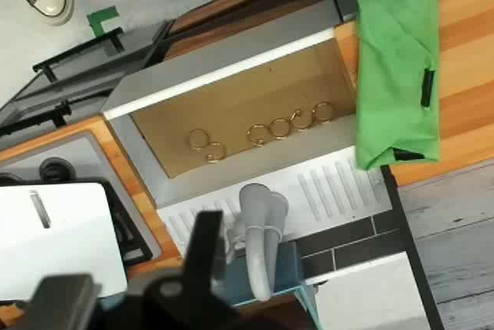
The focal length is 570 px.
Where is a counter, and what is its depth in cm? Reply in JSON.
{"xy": [489, 65], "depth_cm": 68.7}
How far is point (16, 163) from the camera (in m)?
0.78
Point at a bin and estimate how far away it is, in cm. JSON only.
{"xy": [292, 267], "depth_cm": 70.3}
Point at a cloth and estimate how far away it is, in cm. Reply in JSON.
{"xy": [397, 65], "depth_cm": 66.7}
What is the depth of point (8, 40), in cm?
131.6
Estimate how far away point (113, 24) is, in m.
1.26
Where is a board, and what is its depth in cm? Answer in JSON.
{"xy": [2, 244], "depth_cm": 82.1}
